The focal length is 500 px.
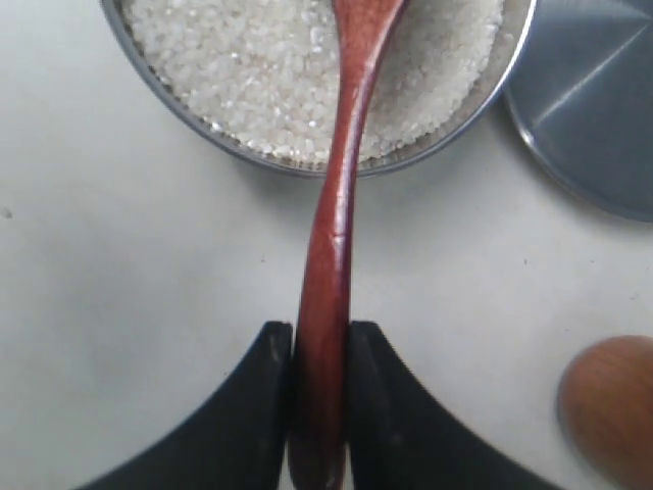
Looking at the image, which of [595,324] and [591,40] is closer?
[591,40]

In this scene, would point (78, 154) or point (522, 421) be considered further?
point (522, 421)

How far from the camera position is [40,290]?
20.5 centimetres

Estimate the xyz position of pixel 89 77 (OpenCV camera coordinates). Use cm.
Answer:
(-9.2, -5.7, 19.7)

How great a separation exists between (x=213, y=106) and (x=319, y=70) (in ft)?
0.12

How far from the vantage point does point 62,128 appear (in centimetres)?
19.8

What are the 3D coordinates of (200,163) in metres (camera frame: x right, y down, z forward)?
(-0.052, -0.025, 0.211)

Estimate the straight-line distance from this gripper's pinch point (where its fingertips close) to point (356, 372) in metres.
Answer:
0.03

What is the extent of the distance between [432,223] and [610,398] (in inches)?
4.36

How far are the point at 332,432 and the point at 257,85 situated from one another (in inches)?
4.07

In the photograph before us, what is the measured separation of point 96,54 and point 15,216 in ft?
0.23

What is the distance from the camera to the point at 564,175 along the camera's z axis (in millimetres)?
234

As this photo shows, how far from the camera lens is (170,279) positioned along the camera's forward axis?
0.21 meters

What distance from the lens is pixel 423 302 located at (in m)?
0.24

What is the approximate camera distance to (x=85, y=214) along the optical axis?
20.4 cm

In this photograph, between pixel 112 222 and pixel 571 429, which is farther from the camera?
pixel 571 429

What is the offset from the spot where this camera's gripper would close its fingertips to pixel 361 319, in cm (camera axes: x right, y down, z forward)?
(1.8, 1.3, 11.7)

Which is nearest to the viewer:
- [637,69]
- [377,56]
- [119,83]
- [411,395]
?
[411,395]

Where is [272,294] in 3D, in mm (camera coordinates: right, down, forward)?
(-23, 31, 226)

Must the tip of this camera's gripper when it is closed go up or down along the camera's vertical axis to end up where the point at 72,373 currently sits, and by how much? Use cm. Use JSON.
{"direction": "down", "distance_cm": 3.0}

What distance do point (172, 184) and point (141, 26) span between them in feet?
0.25

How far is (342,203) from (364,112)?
0.02 meters

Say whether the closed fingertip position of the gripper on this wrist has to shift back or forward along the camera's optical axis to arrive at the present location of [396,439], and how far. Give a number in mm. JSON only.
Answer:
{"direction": "back", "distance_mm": 49}

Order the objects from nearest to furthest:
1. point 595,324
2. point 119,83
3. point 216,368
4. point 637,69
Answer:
point 119,83 → point 216,368 → point 637,69 → point 595,324

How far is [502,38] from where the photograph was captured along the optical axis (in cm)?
17.0

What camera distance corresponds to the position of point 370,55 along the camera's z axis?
124 millimetres

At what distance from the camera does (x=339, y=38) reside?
5.11 inches
